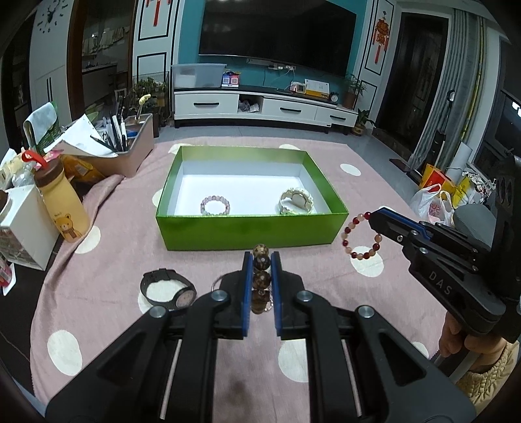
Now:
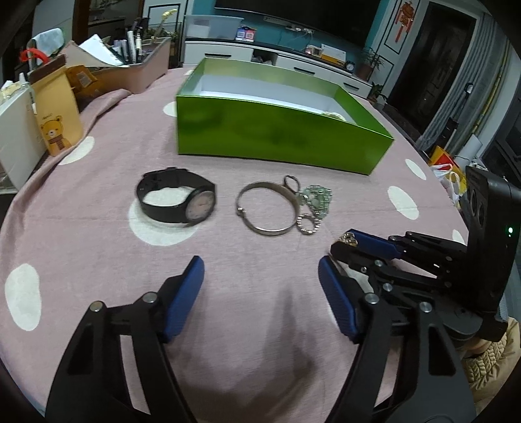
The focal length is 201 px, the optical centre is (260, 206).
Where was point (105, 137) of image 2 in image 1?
[108, 229]
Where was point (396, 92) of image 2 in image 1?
[383, 113]
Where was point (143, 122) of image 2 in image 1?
[137, 215]
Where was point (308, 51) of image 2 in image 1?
[292, 88]
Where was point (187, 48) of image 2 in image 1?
[177, 99]
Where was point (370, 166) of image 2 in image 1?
[330, 237]
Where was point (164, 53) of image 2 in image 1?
[149, 131]
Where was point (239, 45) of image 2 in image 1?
[225, 92]
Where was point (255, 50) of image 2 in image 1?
[241, 96]
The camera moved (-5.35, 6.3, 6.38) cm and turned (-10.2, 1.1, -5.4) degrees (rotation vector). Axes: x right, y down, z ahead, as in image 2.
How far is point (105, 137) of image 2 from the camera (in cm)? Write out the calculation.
Same point in image 1: (108, 229)
Lens distortion: too large to triangulate
Estimated depth ≈ 20.5 cm
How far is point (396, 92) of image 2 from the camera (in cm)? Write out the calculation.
Same point in image 1: (383, 113)
Lens distortion: too large to triangulate
Estimated depth ≈ 206.5 cm
